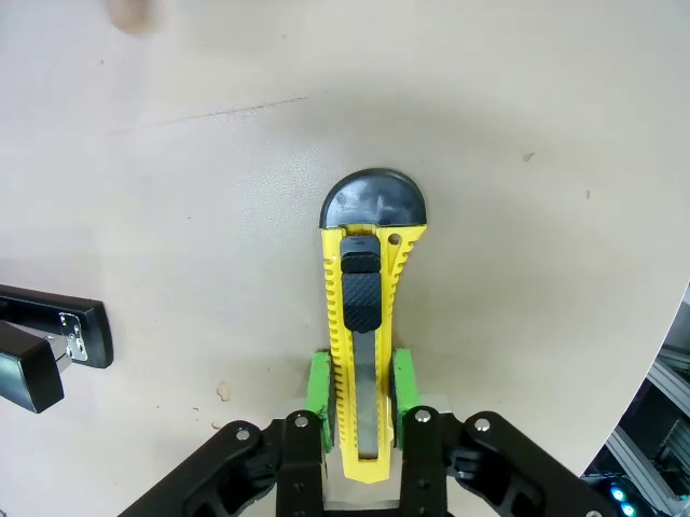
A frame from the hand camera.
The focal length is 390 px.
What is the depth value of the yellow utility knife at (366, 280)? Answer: 13.6 centimeters
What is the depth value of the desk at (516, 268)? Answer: 14.9 centimeters
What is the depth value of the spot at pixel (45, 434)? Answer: 18.2 centimeters
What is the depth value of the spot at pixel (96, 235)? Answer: 14.4 centimeters
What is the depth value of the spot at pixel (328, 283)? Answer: 14.1 centimeters
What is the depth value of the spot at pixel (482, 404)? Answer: 16.9 centimeters
